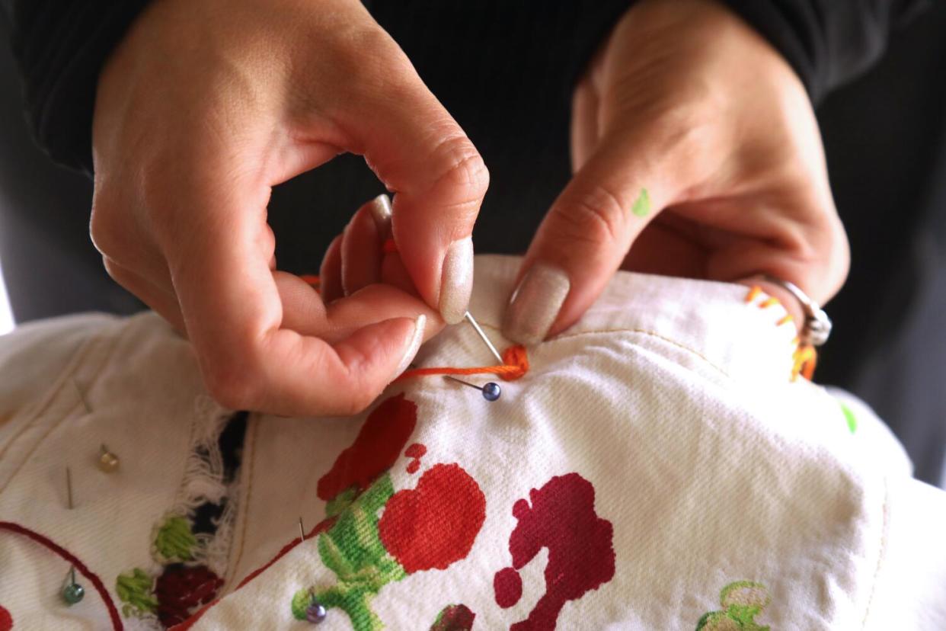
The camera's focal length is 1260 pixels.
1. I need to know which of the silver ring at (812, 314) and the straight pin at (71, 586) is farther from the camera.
the silver ring
